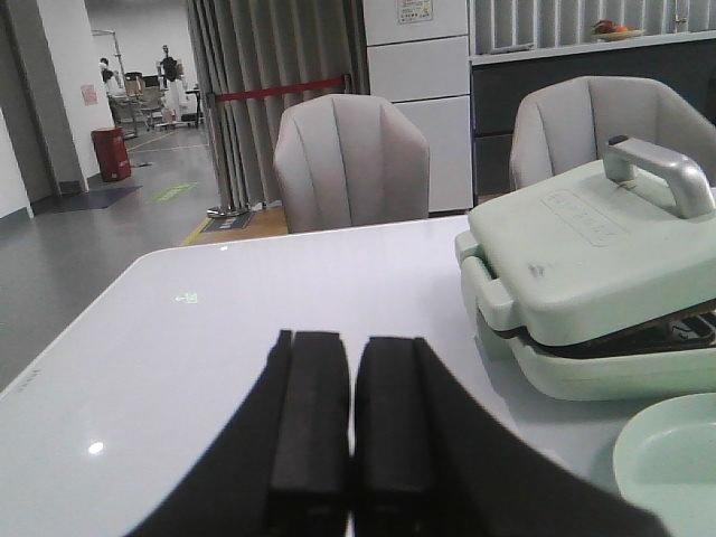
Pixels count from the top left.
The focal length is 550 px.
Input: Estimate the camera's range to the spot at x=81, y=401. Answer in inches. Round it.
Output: about 20 in
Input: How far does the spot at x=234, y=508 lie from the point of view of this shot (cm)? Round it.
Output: about 6 cm
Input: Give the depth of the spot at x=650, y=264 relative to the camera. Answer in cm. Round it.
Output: about 36 cm
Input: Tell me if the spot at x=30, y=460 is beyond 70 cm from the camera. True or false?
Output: false
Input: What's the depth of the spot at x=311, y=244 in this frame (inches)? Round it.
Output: about 34 in
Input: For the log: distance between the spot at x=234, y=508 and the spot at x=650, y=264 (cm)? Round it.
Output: about 36 cm
